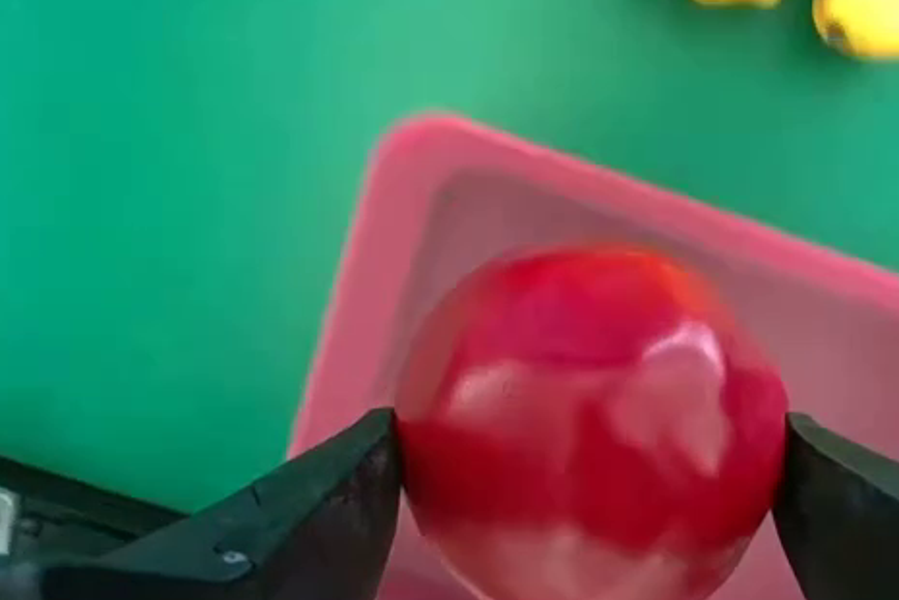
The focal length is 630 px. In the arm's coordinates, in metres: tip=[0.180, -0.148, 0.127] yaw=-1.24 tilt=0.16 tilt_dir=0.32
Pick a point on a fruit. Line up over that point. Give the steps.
Fruit: at (590, 395)
Spot straight below the gripper: (566, 442)
Gap right in the image ≈ 0.001 m
Gap up in the image ≈ 0.015 m
Image right, in the arm's axes = (cos(yaw), sin(yaw)) = (cos(-1.24), sin(-1.24)) = (0.325, -0.946)
Image up, in the arm's axes = (-sin(yaw), cos(yaw)) = (0.946, 0.325)
Move = gap right × image right + gap up × image up = 0.001 × (0.325, -0.946) + 0.015 × (0.946, 0.325) = (0.015, 0.004) m
New position = tip + move = (0.180, -0.148) + (0.015, 0.004) = (0.195, -0.144) m
Distance to move = √(0.015² + 0.004²) = 0.016 m
Lined up to begin with (within 0.02 m)? 0.016 < 0.02, so yes
